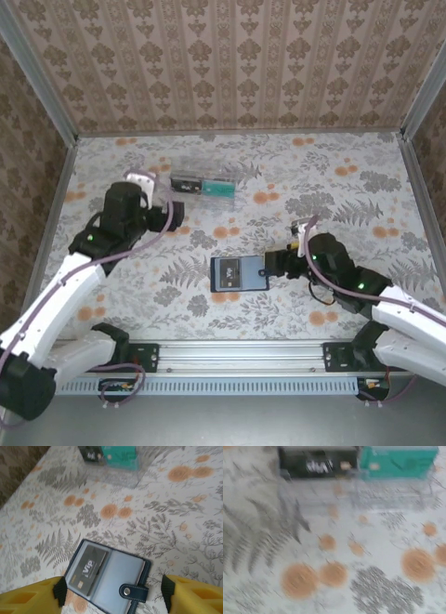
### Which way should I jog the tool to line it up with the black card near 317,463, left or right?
left

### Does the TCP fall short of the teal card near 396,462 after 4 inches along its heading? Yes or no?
yes

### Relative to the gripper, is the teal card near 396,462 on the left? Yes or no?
no

